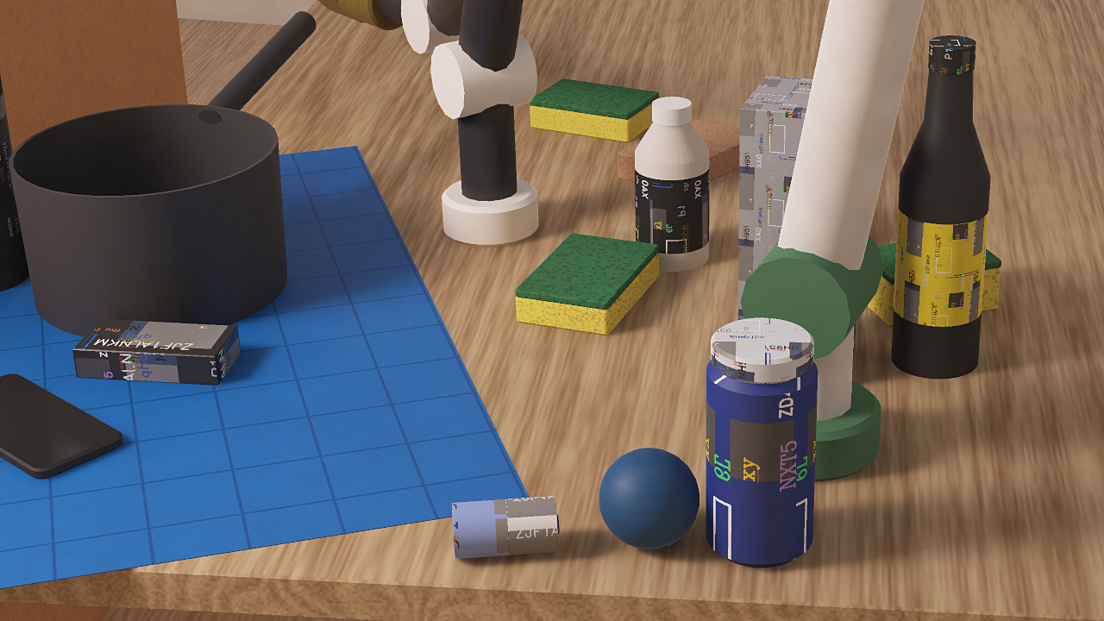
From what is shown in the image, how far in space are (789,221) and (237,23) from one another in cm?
404.3

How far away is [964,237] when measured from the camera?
4.286 ft

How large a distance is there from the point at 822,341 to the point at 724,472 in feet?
0.394

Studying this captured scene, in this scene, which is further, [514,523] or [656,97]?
[656,97]

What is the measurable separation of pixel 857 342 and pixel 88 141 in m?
0.627

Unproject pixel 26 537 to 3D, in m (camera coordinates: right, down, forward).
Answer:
(-0.321, 0.139, 1.197)

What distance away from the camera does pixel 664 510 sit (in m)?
1.131

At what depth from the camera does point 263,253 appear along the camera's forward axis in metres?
1.473

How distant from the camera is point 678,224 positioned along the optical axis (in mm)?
1510

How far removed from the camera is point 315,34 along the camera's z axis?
2.126 meters

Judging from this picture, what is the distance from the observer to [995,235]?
157.2cm

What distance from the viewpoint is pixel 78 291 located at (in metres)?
1.435

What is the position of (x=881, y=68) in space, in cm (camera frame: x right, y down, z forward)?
(18.8, -13.8, 111.9)

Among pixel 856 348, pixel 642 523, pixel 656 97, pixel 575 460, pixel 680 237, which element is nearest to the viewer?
pixel 642 523

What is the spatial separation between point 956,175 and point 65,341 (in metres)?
0.654

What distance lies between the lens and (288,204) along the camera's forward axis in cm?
167.7

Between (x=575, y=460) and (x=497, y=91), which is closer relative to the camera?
(x=575, y=460)
